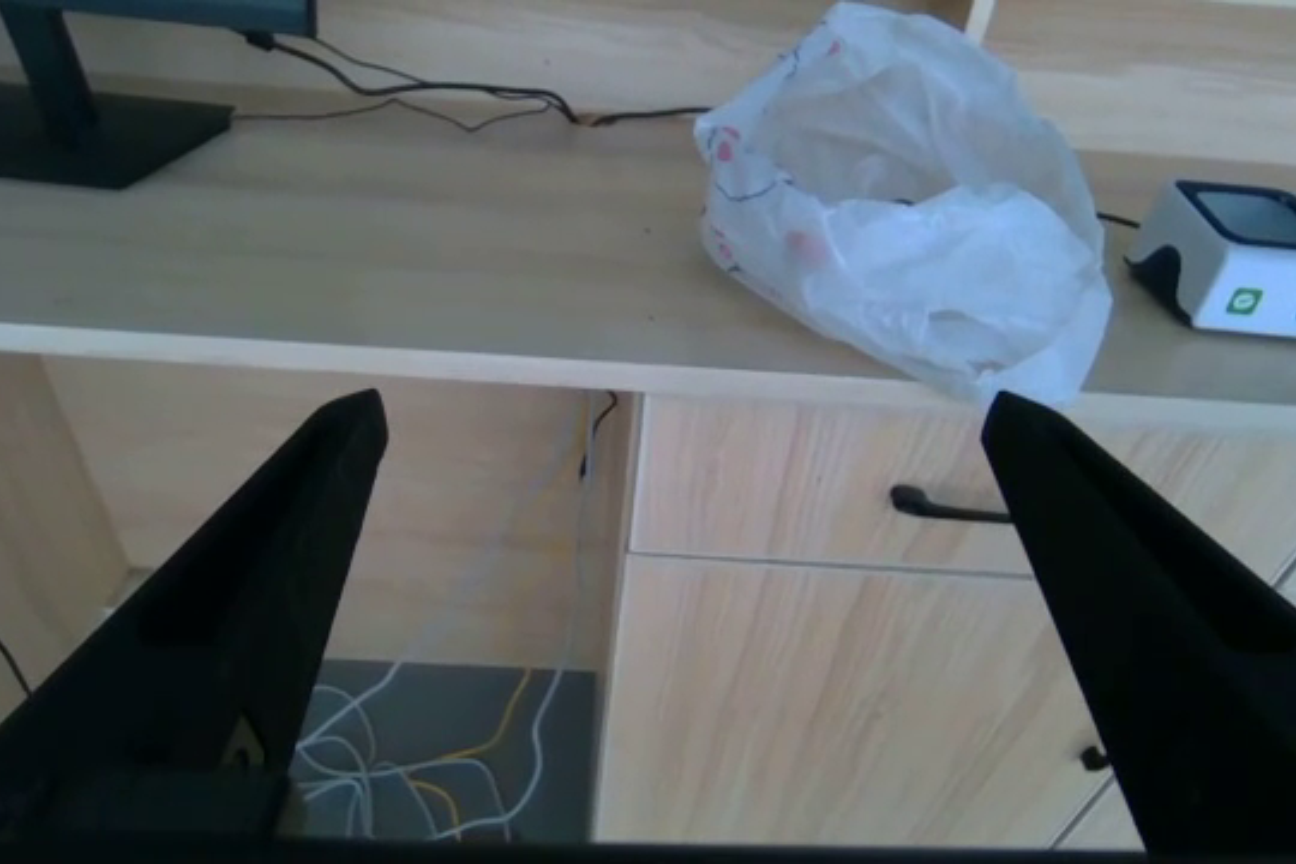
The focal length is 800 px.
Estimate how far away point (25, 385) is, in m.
0.966
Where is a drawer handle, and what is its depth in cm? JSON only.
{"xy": [908, 495], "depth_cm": 49.7}
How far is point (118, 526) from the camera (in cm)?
117.5
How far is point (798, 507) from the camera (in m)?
0.512
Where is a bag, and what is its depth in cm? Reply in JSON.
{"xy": [903, 217], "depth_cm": 38.7}
